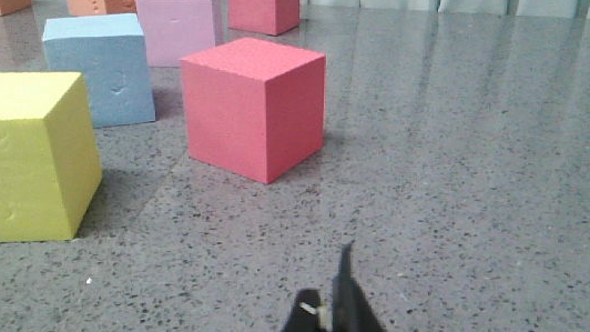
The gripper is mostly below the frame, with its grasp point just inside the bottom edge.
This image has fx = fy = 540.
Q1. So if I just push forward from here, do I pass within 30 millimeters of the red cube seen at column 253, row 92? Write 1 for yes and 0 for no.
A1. 0

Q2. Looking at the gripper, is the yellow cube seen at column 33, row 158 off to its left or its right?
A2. left

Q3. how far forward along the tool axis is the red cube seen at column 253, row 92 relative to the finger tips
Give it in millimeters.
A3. 186 millimeters

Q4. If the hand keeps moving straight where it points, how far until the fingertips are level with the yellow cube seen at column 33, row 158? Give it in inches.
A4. 4.9 inches

